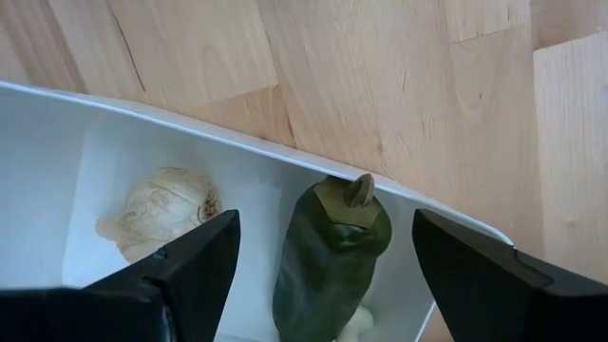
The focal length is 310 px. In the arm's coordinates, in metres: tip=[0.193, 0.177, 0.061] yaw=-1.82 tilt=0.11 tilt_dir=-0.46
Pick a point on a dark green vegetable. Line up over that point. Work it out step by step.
Dark green vegetable: at (332, 256)
Where the gripper would land: (333, 223)
Offset right in the picture ≈ 0.001 m
Offset up in the picture ≈ -0.014 m
Picture right, in the arm's axes = (cos(yaw), sin(yaw)) = (cos(-1.82), sin(-1.82)) = (-0.247, -0.969)
Picture up, in the arm's axes = (-sin(yaw), cos(yaw)) = (0.969, -0.247)
Move = offset right · picture right + offset up · picture up = 0.001 · (-0.247, -0.969) + (-0.014) · (0.969, -0.247) = (-0.014, 0.002) m
Target = tip + move = (0.193, 0.177) + (-0.014, 0.002) = (0.179, 0.179) m
Length of the move = √((-0.014)² + 0.002²) = 0.014 m
Lined up already (within 0.02 m)? 0.014 < 0.02, so yes
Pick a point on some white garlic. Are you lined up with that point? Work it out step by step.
White garlic: at (157, 216)
Where the gripper would land: (333, 223)
Offset right in the picture ≈ -0.069 m
Offset up in the picture ≈ -0.002 m
Picture right, in the arm's axes = (cos(yaw), sin(yaw)) = (cos(-1.82), sin(-1.82)) = (-0.247, -0.969)
Picture up, in the arm's axes = (-sin(yaw), cos(yaw)) = (0.969, -0.247)
Move = offset right · picture right + offset up · picture up = -0.069 · (-0.247, -0.969) + (-0.002) · (0.969, -0.247) = (0.015, 0.067) m
Target = tip + move = (0.193, 0.177) + (0.015, 0.067) = (0.208, 0.244) m
Length of the move = √(0.015² + 0.067²) = 0.069 m
Lined up (within 0.02 m)? 0.069 ≥ 0.02, so no
